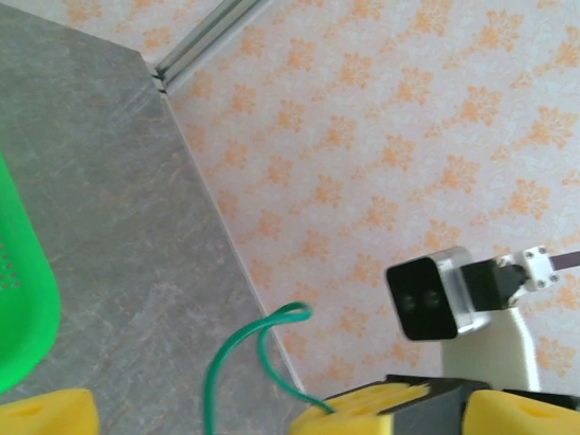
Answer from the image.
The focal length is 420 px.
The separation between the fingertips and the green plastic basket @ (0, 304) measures 0.290 m.
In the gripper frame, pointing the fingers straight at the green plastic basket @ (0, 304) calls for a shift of 0.204 m left and 0.092 m down.
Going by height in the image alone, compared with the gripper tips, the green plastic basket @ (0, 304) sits higher.
